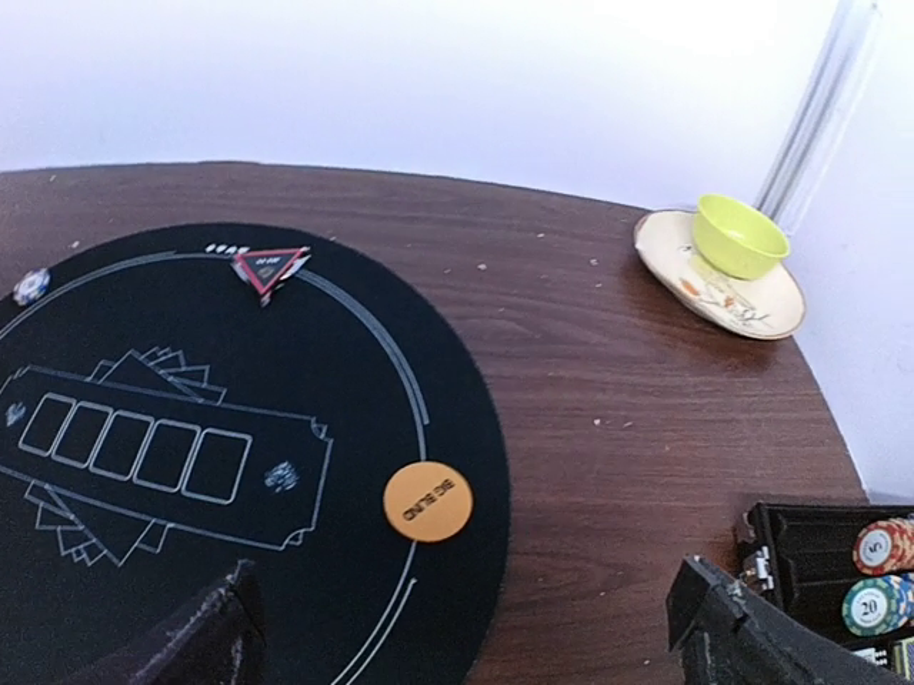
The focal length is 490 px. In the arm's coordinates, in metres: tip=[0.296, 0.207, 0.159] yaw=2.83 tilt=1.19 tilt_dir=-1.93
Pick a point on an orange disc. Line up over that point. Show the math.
Orange disc: pixel (426, 495)
Spot straight below the gripper: (438, 666)
Offset right in the picture ≈ -0.009 m
Offset up in the picture ≈ 0.095 m
Picture right, in the arm's axes = (cos(yaw), sin(yaw)) = (cos(2.83), sin(2.83)) = (-0.952, 0.307)
Picture up, in the arm's axes = (-sin(yaw), cos(yaw)) = (-0.307, -0.952)
Move = offset right * picture right + offset up * picture up = -0.009 * (-0.952, 0.307) + 0.095 * (-0.307, -0.952) = (-0.021, -0.093) m
Goal = tip + move = (0.296, 0.207) + (-0.021, -0.093) = (0.275, 0.114) m
Distance to move = sqrt((-0.021)^2 + (-0.093)^2) = 0.095 m
Lined up before the move (within 0.02 m)? 0.095 >= 0.02, so no
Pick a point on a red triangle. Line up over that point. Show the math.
Red triangle: pixel (264, 267)
Spot straight below the gripper: (438, 666)
Offset right in the picture ≈ -0.148 m
Offset up in the picture ≈ 0.271 m
Picture right, in the arm's axes = (cos(yaw), sin(yaw)) = (cos(2.83), sin(2.83)) = (-0.952, 0.307)
Picture up, in the arm's axes = (-sin(yaw), cos(yaw)) = (-0.307, -0.952)
Move = offset right * picture right + offset up * picture up = -0.148 * (-0.952, 0.307) + 0.271 * (-0.307, -0.952) = (0.058, -0.303) m
Goal = tip + move = (0.296, 0.207) + (0.058, -0.303) = (0.354, -0.096) m
Distance to move = sqrt(0.058^2 + (-0.303)^2) = 0.309 m
Lined up before the move (within 0.02 m)? 0.309 >= 0.02, so no
